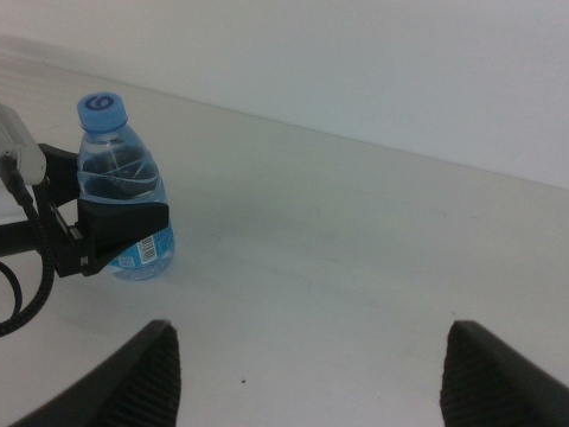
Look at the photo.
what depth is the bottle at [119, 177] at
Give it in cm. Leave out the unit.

39.9

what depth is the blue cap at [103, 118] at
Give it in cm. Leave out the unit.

37.3

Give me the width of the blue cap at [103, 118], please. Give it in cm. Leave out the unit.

3.1

